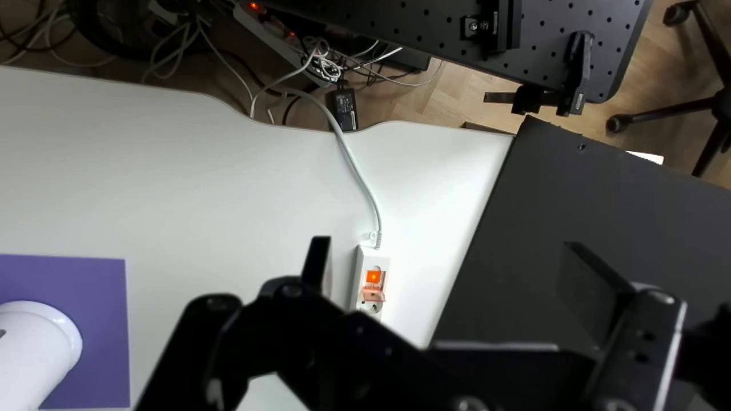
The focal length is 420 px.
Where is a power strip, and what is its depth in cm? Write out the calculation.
Pixel: (372, 258)
Edges: (353, 280), (385, 284)
Apparent size = sqrt((385 - 353)**2 + (284 - 280)**2) = 32 px
Physical size ~ 5.1 cm
Depth = focal length * physical size / apparent size = 420 * 5.1 / 32 = 66.9 cm
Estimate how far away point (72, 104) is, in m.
0.530
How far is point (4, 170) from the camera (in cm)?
53.6
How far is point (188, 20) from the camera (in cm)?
126.7
